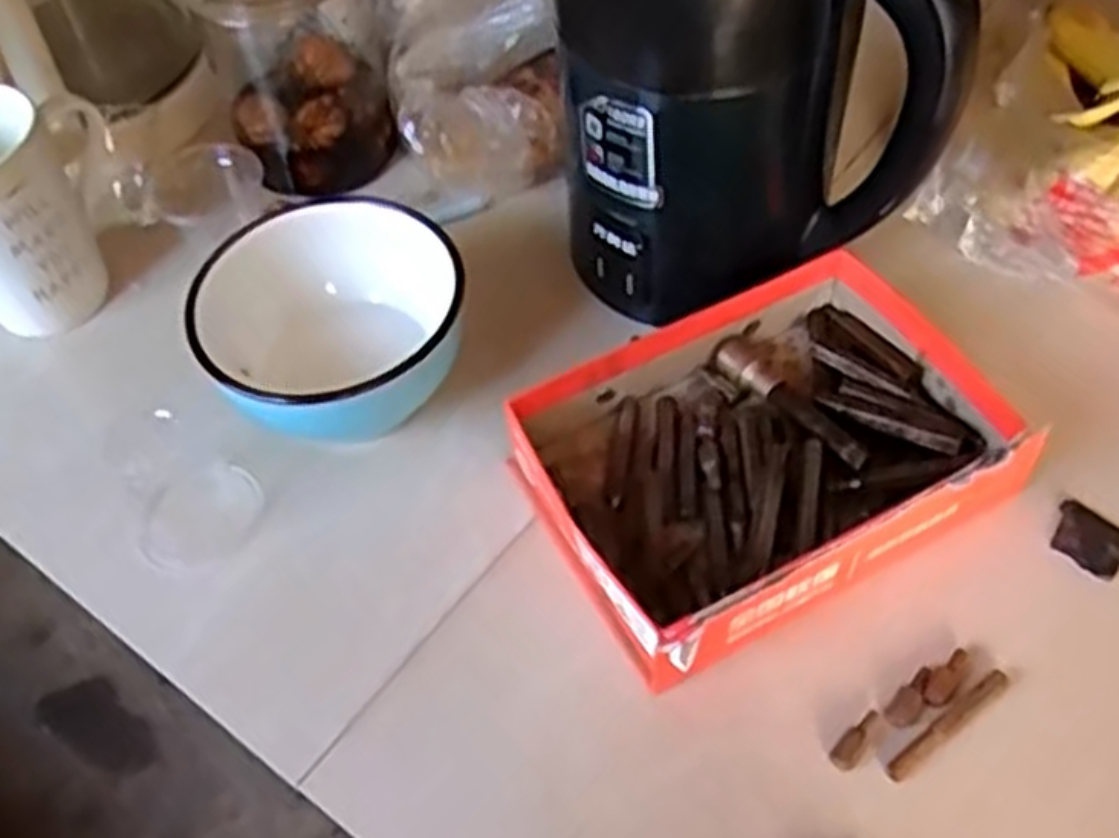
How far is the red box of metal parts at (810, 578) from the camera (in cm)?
54.5
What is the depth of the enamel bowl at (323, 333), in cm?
59.0
